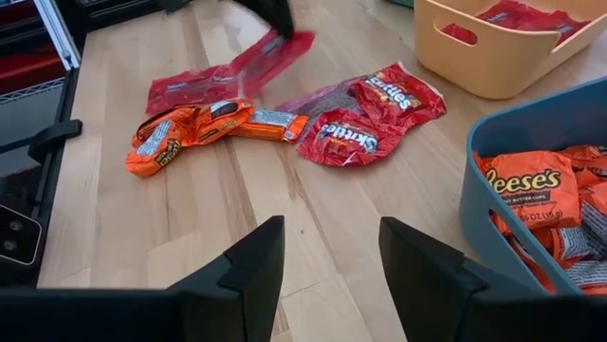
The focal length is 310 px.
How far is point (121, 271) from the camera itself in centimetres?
24.7

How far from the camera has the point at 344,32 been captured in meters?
0.412

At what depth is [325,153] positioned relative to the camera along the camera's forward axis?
0.281 metres

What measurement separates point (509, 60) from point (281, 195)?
8.76 inches

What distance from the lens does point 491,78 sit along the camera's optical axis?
0.278 meters

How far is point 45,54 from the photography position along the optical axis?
521mm

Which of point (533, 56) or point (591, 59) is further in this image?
point (591, 59)

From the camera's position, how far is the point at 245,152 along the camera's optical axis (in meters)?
0.307

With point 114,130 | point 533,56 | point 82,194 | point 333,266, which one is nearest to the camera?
point 333,266

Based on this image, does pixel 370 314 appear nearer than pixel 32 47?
Yes

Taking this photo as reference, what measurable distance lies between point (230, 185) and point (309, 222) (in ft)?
0.278

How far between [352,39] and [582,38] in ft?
0.763

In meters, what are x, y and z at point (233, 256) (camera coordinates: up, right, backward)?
(-0.020, -0.017, -0.073)

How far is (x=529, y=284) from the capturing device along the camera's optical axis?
159 millimetres

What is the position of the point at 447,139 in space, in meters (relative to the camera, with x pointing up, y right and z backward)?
(0.031, 0.130, -0.280)

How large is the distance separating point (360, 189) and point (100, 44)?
50.2 cm

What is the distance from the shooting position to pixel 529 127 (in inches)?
8.01

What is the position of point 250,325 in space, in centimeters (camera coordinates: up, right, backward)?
(-3.1, -1.1, -6.2)

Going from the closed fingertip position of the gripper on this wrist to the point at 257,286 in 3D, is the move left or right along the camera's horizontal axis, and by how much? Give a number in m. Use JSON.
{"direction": "left", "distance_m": 0.021}

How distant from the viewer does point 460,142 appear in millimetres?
276

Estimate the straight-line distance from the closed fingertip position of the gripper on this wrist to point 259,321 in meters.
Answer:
0.047

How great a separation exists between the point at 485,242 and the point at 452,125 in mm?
133

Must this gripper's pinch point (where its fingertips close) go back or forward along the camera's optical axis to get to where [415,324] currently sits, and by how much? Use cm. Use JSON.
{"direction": "back", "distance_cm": 2.9}

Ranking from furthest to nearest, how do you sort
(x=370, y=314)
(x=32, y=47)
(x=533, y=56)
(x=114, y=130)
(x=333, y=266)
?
1. (x=32, y=47)
2. (x=114, y=130)
3. (x=533, y=56)
4. (x=333, y=266)
5. (x=370, y=314)

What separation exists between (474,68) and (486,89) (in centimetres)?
2.4

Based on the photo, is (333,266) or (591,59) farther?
(591,59)

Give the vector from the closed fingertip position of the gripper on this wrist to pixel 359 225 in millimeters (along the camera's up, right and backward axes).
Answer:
(-23, 33, -133)
